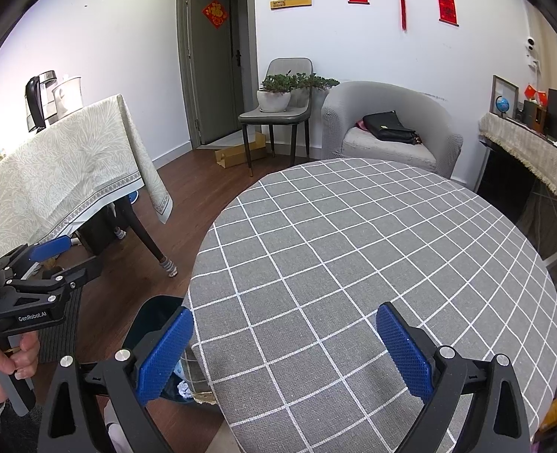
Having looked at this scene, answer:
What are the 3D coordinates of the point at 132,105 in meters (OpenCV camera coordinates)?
(-1.246, -1.047, 1.458)

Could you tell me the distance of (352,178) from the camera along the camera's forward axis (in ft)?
1.110

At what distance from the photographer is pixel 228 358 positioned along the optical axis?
0.445ft

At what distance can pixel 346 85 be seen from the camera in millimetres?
1149

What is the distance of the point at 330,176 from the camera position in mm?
346

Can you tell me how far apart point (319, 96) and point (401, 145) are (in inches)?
30.74

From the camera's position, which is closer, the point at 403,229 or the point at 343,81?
the point at 403,229

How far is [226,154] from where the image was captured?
1743mm

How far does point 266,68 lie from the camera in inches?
58.66

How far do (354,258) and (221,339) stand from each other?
5.46 inches

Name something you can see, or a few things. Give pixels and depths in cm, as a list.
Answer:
- grey checked tablecloth (359, 249): 21.5 cm
- bin (156, 316): 47.1 cm

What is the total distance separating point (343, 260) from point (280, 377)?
12.0 centimetres

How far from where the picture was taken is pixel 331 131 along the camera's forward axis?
3.265 ft

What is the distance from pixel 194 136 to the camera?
2219mm

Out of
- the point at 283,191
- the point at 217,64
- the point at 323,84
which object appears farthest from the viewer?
the point at 217,64

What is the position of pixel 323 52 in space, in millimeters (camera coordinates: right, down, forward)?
(306, -1245, 1255)

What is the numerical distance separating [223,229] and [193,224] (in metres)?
0.985

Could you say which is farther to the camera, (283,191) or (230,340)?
(283,191)
